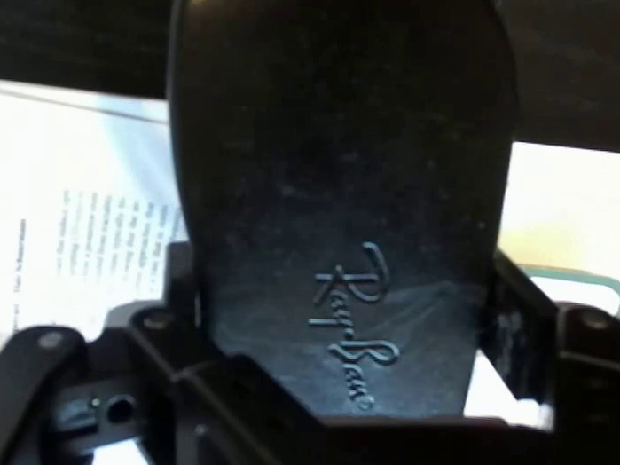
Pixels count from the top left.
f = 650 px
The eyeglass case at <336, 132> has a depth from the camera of 138 millimetres.
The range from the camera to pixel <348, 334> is 156 millimetres.
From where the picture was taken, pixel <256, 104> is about 134 millimetres away.
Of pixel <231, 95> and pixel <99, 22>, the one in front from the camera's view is pixel <231, 95>.
